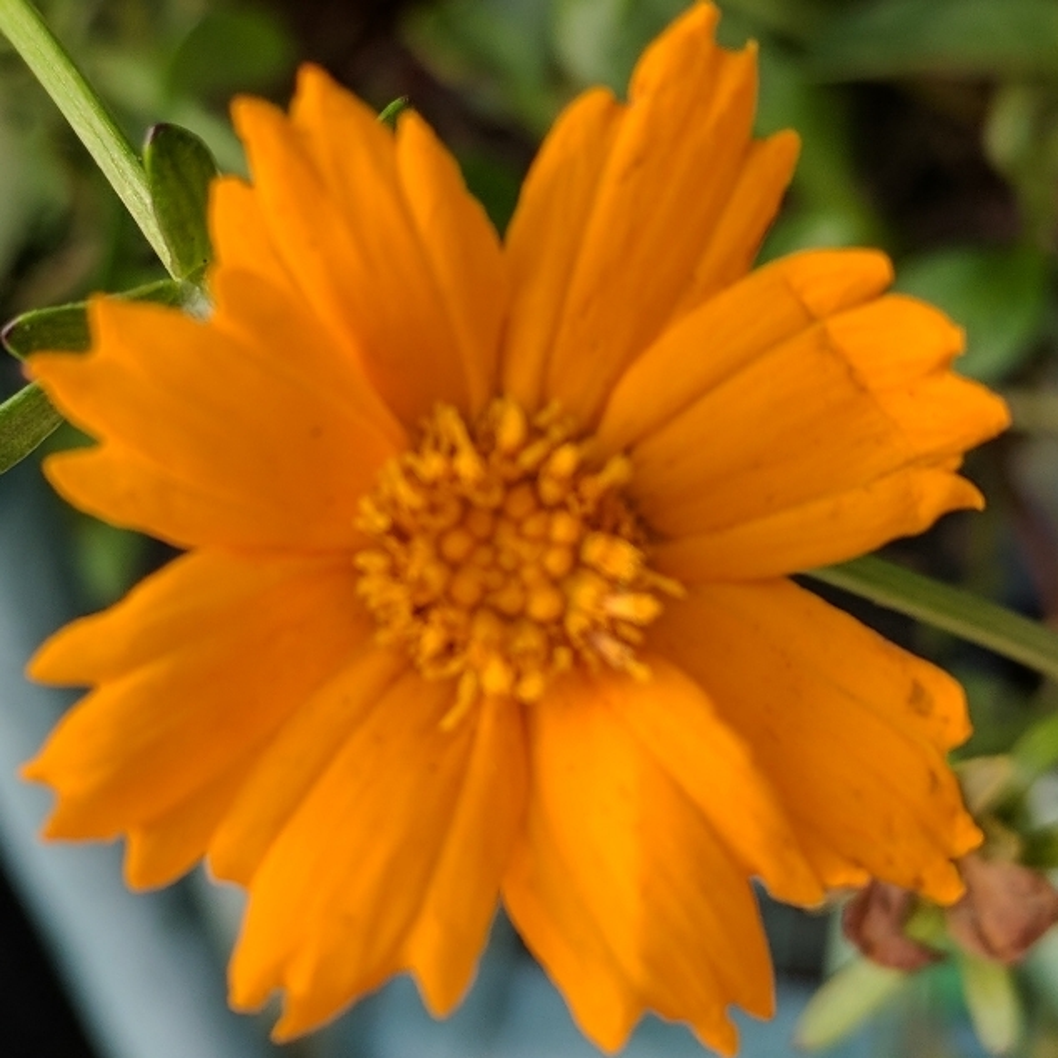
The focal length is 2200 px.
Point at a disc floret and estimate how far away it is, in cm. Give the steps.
Position in the image: (505, 555)
Opposite edges: (382, 469), (645, 668)
Apparent size = √((645 - 382)² + (668 - 469)²) = 330 px
True size ≈ 1.4 cm
Distance from the camera = focal length · true size / apparent size = 2200 · 1.4 / 330 = 9.3 cm
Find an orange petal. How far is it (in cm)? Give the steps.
Position in the image: (812, 424)
Opposite edges: (632, 490), (948, 370)
Apparent size = √((948 - 632)² + (490 - 370)²) = 338 px
True size ≈ 1.4 cm
Distance from the camera = focal length · true size / apparent size = 2200 · 1.4 / 338 = 9.1 cm
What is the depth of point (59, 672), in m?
0.08
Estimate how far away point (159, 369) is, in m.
0.08
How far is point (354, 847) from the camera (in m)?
0.09
